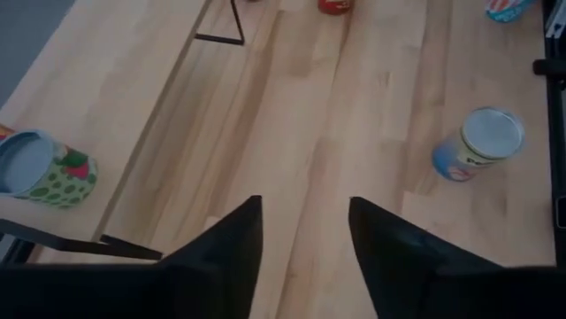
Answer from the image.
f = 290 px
(1) Because of the green-labelled tin located at [48, 172], which side of the frame is the risky lane, left or right?
Solution: Left
(2) Would the green-labelled tin located at [48, 172] be left of centre in a horizontally flipped copy of this image?
Solution: No
